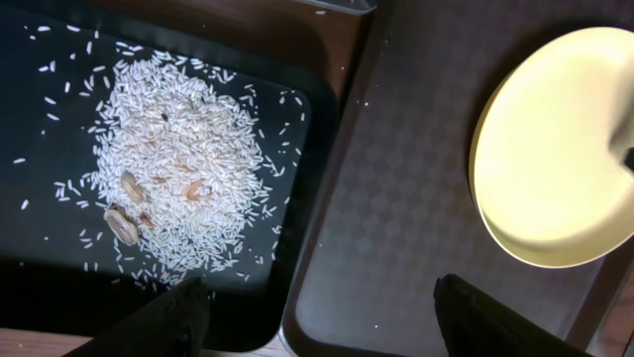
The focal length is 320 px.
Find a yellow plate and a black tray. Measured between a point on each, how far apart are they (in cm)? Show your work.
Yellow plate: at (553, 187), depth ≈ 27.1 cm
Black tray: at (62, 300), depth ≈ 21.2 cm
Difference in the image plane ≈ 37.7 cm
Depth difference = 27.1 − 21.2 = 5.9 cm
Distance = √(difference in the image plane² + depth difference²) = √(37.7² + 5.9²) = 38.2 cm
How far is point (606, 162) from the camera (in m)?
0.27
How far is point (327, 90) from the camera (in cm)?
18.8
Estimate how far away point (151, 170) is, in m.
0.21
